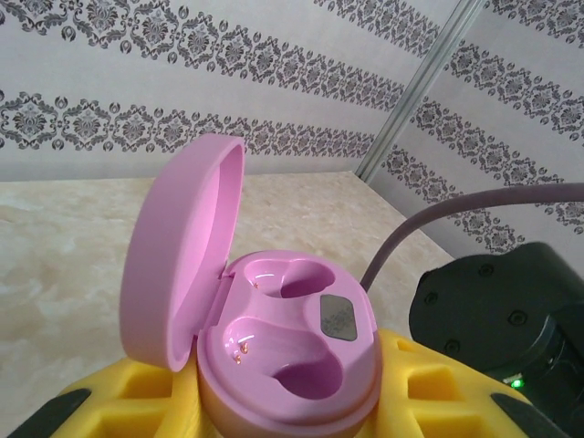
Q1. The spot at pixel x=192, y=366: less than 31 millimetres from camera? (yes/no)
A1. no

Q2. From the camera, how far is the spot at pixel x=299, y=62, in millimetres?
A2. Maybe 600 millimetres.

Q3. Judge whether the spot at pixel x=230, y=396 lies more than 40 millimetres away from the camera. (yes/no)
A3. yes

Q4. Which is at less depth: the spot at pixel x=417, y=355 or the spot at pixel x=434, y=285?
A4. The spot at pixel x=417, y=355 is nearer.

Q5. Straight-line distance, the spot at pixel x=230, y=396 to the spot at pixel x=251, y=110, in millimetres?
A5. roughly 583 millimetres

